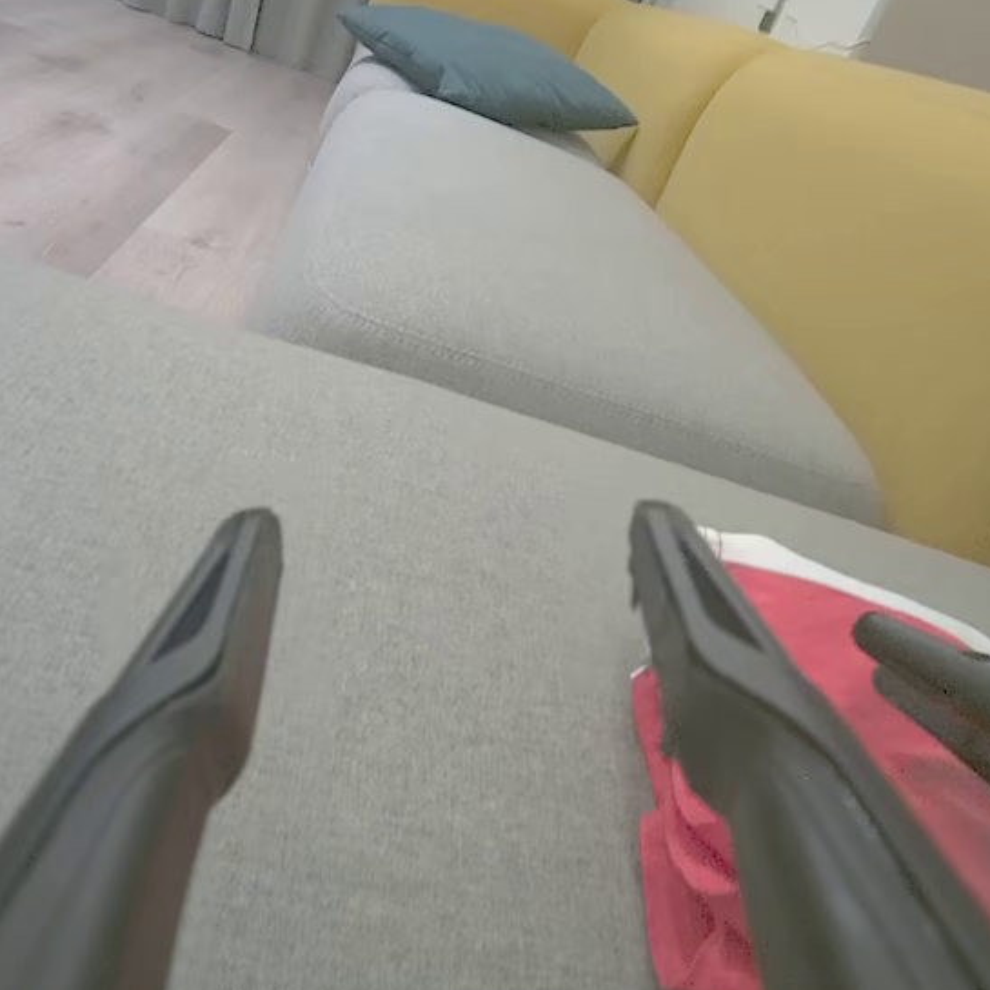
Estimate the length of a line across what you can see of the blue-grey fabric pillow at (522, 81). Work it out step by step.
Physical size ≈ 64.1 cm
Edges: (341, 13), (633, 123)
Apparent size = √((633 - 341)² + (123 - 13)²) = 312 px
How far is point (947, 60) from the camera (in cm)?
149.3
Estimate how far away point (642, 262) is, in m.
1.024
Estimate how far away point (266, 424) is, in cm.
38.4
